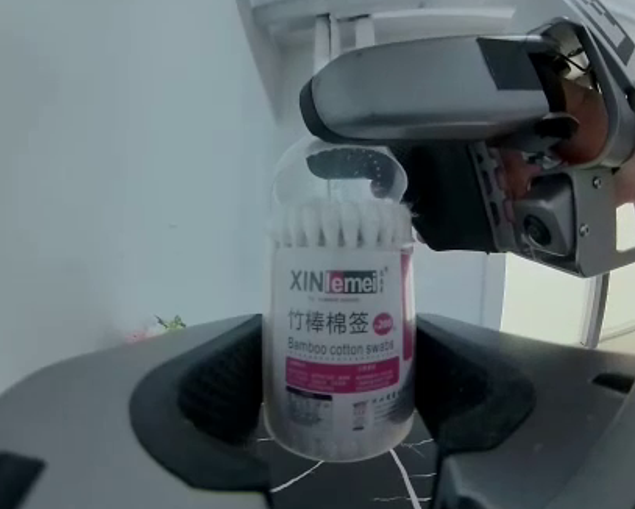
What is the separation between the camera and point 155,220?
0.583 meters

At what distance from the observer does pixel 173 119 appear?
0.572 m

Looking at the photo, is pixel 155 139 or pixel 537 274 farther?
pixel 537 274

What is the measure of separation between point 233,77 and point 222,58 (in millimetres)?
95

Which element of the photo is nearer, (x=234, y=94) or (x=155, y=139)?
(x=155, y=139)

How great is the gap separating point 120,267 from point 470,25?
6.134 feet

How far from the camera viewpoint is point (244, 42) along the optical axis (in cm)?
77.1

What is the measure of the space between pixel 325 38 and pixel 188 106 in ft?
2.465

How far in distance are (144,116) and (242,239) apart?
0.603m

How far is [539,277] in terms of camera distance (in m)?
1.150

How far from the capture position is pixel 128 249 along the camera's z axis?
514 mm

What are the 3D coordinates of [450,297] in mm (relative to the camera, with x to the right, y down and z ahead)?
(661, 239, 1109)

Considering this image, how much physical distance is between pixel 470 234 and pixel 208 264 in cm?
83.2

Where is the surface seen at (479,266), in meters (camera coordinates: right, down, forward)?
(0.807, 0.089, 1.049)

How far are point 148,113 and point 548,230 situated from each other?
30.72 inches

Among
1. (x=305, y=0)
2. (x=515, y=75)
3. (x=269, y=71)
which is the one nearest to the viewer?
(x=515, y=75)

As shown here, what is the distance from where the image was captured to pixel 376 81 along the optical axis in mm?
54

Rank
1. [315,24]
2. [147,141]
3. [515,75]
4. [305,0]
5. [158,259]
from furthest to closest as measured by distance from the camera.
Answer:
[315,24]
[305,0]
[158,259]
[147,141]
[515,75]

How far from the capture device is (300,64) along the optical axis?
3.597ft

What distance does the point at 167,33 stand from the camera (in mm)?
440

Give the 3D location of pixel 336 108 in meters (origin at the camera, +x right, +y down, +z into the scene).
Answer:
(0.005, -0.042, 0.059)

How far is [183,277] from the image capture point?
70.1 centimetres

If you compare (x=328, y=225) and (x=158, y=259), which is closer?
(x=328, y=225)
